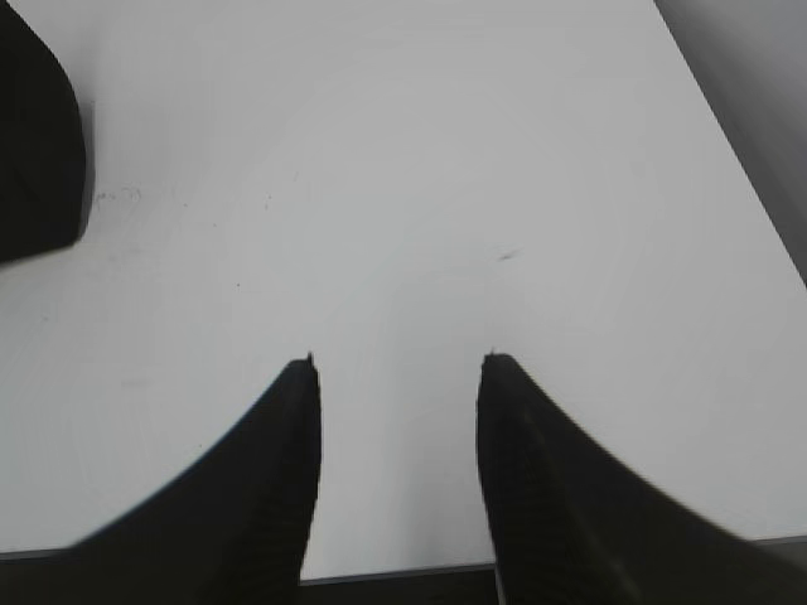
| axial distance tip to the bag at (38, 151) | 293 mm |
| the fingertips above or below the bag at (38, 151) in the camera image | below |
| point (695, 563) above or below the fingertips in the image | below |
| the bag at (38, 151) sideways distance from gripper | 220 mm left |
